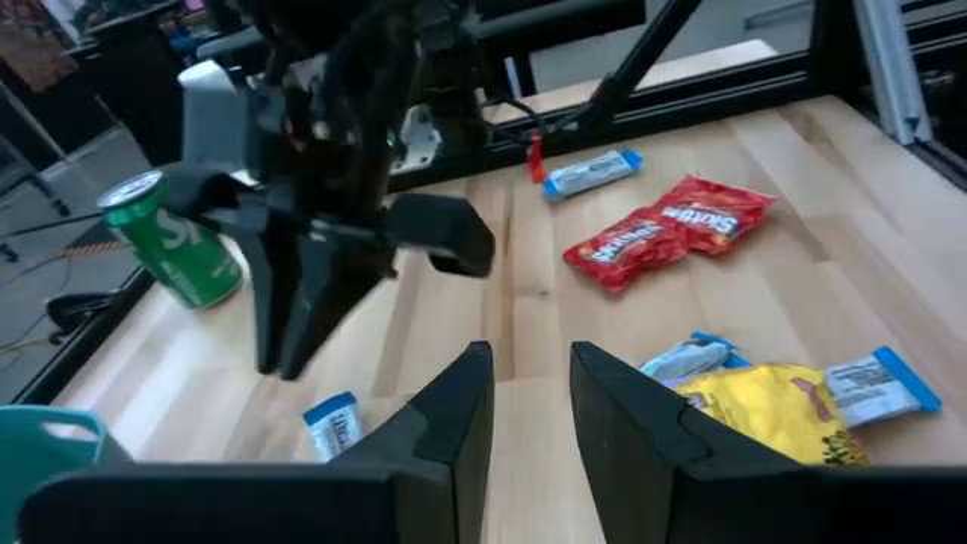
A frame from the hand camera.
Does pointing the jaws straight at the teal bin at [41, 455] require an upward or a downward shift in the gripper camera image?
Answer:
Down from the camera's view.
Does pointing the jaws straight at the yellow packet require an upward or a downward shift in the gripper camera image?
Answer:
Down from the camera's view.
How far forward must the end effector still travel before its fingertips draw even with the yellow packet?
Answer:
9.1 centimetres or so.
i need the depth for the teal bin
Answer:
About 31.0 centimetres.
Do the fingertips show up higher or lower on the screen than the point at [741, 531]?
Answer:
The fingertips are higher in the photo.
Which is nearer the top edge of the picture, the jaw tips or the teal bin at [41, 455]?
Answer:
The jaw tips are closer to the top edge than the teal bin at [41, 455].
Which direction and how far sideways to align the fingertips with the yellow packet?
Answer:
11.7 centimetres right, more or less.
